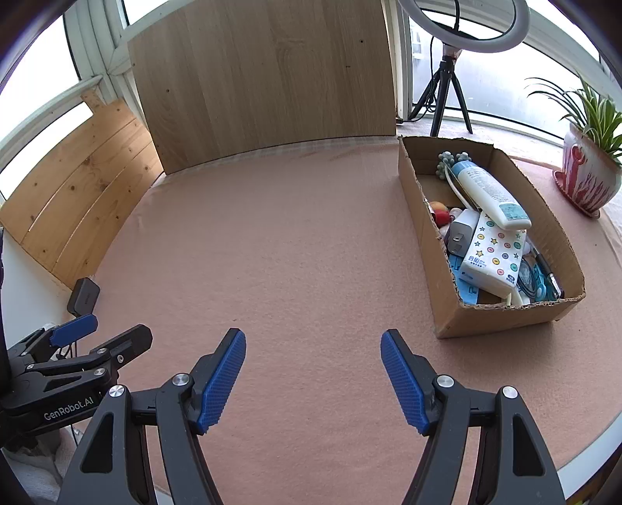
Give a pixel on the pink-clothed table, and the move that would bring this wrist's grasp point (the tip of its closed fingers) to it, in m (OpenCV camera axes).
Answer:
(291, 253), offset (-0.024, -0.055, 0.140)

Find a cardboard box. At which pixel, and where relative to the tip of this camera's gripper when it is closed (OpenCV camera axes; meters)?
[501,317], offset (0.142, -0.001, 0.008)

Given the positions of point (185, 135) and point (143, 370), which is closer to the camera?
point (143, 370)

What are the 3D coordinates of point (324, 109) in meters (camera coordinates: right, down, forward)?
(0.023, -0.311, 0.391)

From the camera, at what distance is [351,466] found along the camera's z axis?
0.448ft

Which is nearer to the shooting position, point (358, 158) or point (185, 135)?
point (358, 158)

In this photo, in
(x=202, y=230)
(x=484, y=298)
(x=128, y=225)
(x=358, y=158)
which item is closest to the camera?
(x=484, y=298)

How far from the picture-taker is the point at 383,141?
15.84 inches

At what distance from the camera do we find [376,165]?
0.344m

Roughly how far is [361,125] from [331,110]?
6.6cm

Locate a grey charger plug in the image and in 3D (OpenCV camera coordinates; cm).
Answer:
[460,237], at (14.0, -3.0, 19.3)

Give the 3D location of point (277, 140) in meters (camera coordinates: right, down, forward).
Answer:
(-0.072, -0.268, 0.442)

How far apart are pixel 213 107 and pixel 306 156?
238mm

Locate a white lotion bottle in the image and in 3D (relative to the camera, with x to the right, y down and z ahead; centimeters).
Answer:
(488, 194), at (16.8, -7.2, 17.6)

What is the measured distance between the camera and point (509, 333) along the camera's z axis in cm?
16.8

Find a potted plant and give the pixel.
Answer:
(591,171)

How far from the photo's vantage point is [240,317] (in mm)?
231

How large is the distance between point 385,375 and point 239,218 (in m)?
0.269

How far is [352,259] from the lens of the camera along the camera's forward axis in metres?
0.250

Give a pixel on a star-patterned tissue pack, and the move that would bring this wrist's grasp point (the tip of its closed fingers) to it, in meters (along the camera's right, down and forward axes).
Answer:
(495,253), offset (0.158, -0.051, 0.034)

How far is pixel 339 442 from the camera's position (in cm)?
15.1

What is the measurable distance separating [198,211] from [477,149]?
1.485 feet

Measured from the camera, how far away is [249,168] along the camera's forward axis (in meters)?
0.409
